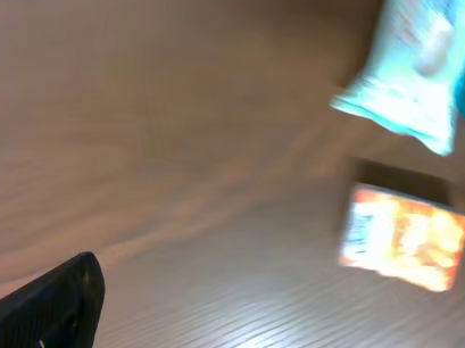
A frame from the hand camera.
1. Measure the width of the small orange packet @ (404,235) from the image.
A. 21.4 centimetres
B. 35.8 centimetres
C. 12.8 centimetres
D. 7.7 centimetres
D
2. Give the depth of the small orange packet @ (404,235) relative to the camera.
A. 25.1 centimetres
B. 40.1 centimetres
A
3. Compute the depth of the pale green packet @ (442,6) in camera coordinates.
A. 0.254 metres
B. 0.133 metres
A
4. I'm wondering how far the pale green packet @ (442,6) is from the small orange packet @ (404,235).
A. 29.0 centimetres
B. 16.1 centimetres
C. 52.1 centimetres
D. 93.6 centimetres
B
